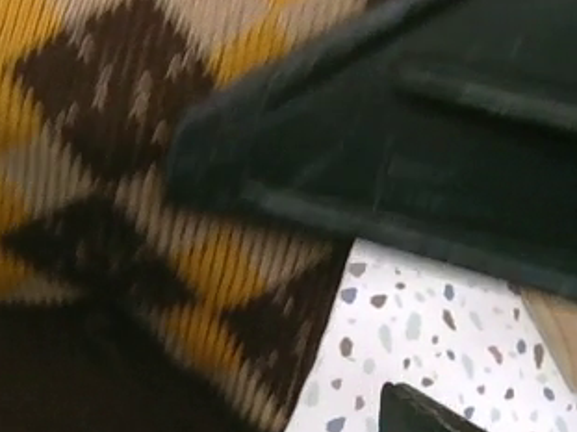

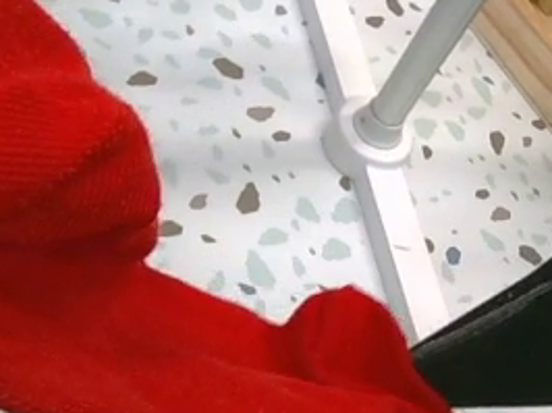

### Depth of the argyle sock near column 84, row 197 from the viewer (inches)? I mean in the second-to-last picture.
4.2 inches.

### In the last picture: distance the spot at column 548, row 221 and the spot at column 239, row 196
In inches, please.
9.9 inches.

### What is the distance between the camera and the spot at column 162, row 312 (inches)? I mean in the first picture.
4.4 inches.

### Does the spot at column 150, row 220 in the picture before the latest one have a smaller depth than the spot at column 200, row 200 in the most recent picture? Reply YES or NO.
YES.

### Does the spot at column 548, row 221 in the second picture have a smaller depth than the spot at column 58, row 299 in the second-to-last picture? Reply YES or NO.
NO.

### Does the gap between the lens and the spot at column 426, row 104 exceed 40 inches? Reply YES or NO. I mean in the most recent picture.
NO.

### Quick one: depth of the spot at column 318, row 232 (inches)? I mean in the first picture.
4.2 inches.

